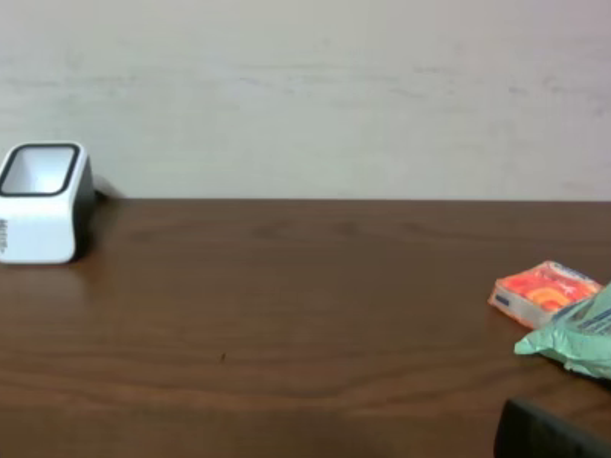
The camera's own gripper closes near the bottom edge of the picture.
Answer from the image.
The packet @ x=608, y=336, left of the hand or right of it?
right
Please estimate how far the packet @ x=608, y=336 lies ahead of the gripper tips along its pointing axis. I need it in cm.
21.3
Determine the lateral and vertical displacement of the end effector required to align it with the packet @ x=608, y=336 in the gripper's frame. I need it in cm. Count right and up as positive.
25.0, -10.5
